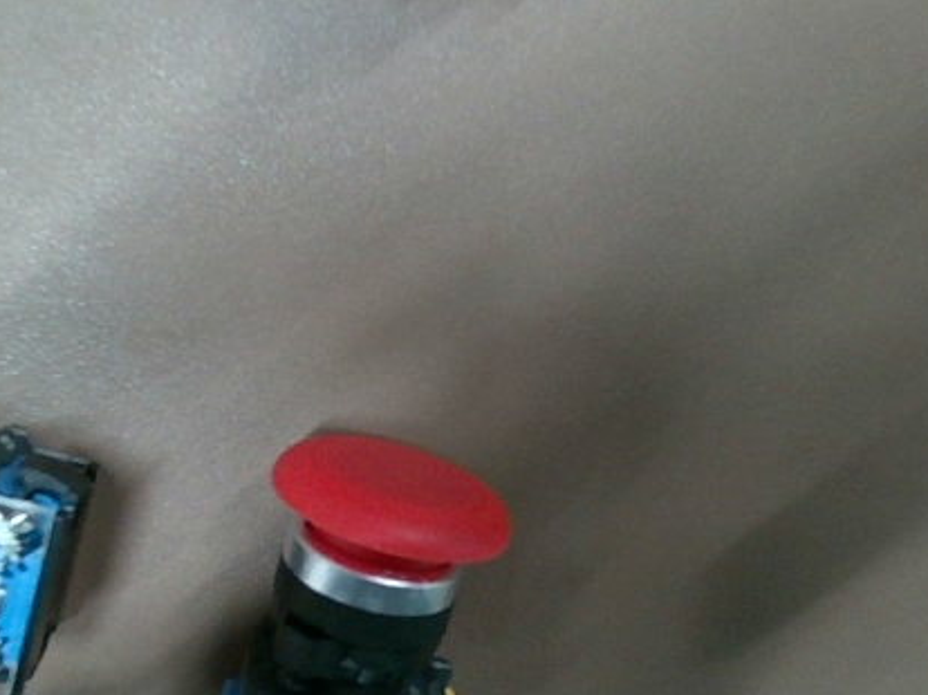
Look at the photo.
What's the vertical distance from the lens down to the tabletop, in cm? around 15.3 cm
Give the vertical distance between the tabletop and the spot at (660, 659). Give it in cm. around 0.0 cm
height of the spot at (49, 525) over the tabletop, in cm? around 2.5 cm
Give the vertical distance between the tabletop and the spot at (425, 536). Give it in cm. around 2.9 cm
